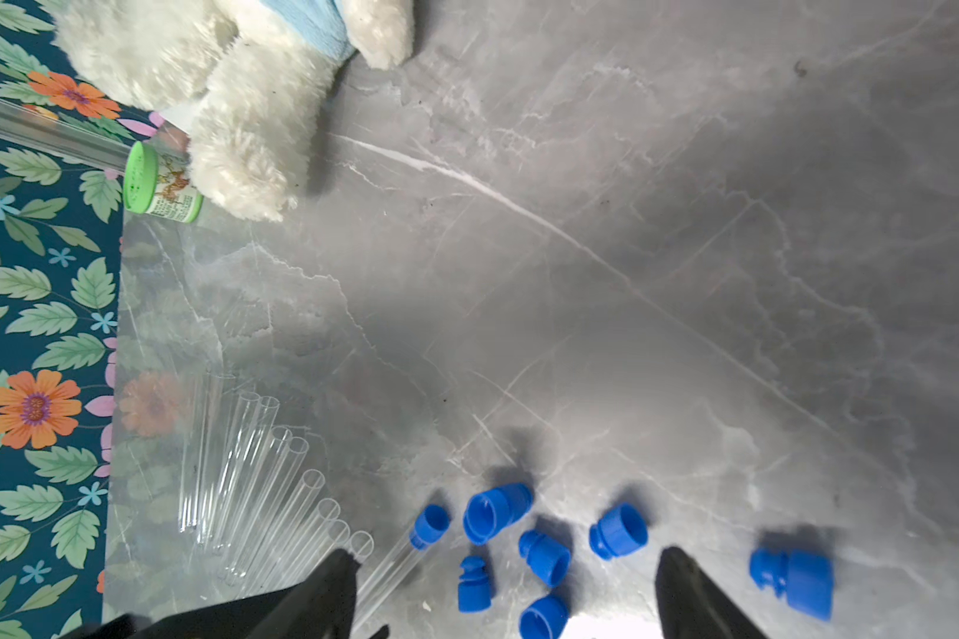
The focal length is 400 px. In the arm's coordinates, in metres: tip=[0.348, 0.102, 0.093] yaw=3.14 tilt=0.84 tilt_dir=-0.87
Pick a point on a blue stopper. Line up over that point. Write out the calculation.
Blue stopper: pixel (619, 534)
Where the gripper would land: (606, 508)
Offset right in the image ≈ 0.005 m
Offset up in the image ≈ -0.007 m
Image right, in the arm's axes = (cos(yaw), sin(yaw)) = (cos(3.14), sin(3.14)) = (-1.000, 0.002)
Image up, in the arm's axes = (-sin(yaw), cos(yaw)) = (-0.002, -1.000)
Move = offset right * image right + offset up * image up = 0.005 * (-1.000, 0.002) + (-0.007) * (-0.002, -1.000) = (-0.005, 0.007) m
Goal = tip + move = (0.348, 0.102) + (-0.005, 0.007) = (0.343, 0.109) m
Length of the move = sqrt((-0.005)^2 + 0.007^2) = 0.009 m
Already lined up (within 0.02 m)? 0.009 < 0.02, so yes
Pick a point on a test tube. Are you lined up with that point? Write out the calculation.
Test tube: pixel (289, 448)
Where the gripper would land: (606, 508)
Offset right in the image ≈ -0.253 m
Offset up in the image ≈ 0.005 m
Image right, in the arm's axes = (cos(yaw), sin(yaw)) = (cos(3.14), sin(3.14)) = (-1.000, 0.002)
Image up, in the arm's axes = (-sin(yaw), cos(yaw)) = (-0.002, -1.000)
Move = offset right * image right + offset up * image up = -0.253 * (-1.000, 0.002) + 0.005 * (-0.002, -1.000) = (0.253, -0.006) m
Goal = tip + move = (0.348, 0.102) + (0.253, -0.006) = (0.601, 0.096) m
Length of the move = sqrt(0.253^2 + (-0.006)^2) = 0.253 m
Lined up (within 0.02 m)? 0.253 >= 0.02, so no
